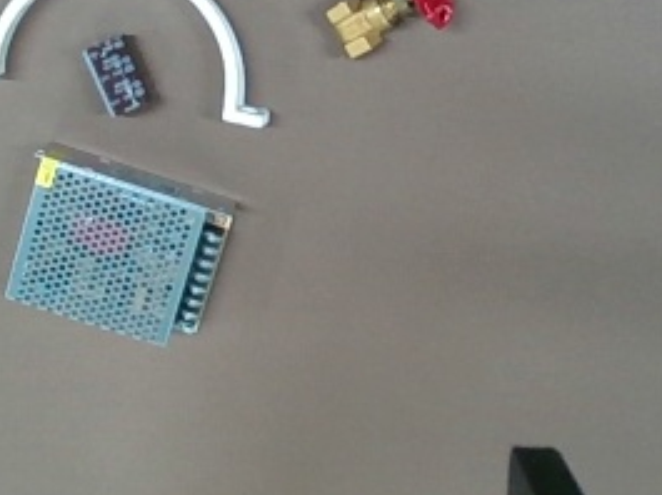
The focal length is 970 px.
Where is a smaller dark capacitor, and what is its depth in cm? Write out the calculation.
Position in the image: (121, 71)
Endpoints: (104, 38), (135, 114)
Size in pixels = √((135 − 104)² + (114 − 38)²) = 82 px
Physical size ≈ 5.1 cm
Depth = focal length × physical size ÷ size in pixels = 970 × 5.1 ÷ 82 = 60.3 cm
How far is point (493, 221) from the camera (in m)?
0.640
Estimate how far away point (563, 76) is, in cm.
61.9
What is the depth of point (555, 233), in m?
0.639
